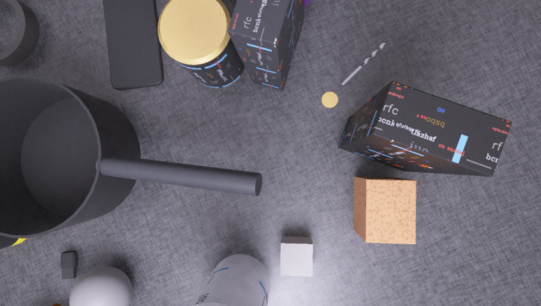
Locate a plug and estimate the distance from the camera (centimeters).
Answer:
(69, 264), 42.6 centimeters

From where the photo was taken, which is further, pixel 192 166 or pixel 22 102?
pixel 22 102

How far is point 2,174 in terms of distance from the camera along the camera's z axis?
16.34 inches

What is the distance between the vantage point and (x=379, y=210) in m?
0.344

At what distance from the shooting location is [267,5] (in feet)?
0.861

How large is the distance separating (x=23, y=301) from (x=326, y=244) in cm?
40.3

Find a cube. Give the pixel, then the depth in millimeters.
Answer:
(296, 256), 384 millimeters

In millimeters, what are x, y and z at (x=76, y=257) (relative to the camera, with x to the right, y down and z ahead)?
(-249, 134, 433)

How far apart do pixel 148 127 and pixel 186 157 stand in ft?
0.208

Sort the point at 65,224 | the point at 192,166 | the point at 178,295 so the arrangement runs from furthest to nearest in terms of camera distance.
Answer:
the point at 178,295, the point at 65,224, the point at 192,166

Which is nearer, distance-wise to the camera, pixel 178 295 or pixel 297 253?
pixel 297 253

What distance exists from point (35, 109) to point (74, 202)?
0.424 feet

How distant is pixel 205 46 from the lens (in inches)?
12.76

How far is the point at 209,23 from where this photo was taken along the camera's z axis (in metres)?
0.325

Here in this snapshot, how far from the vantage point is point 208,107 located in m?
0.434

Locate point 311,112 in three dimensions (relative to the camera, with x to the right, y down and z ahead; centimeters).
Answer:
(5.1, -5.1, 42.5)

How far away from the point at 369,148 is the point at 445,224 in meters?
0.174

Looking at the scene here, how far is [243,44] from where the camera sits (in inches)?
11.22

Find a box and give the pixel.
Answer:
[266,37]

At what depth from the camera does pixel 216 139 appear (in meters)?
0.432
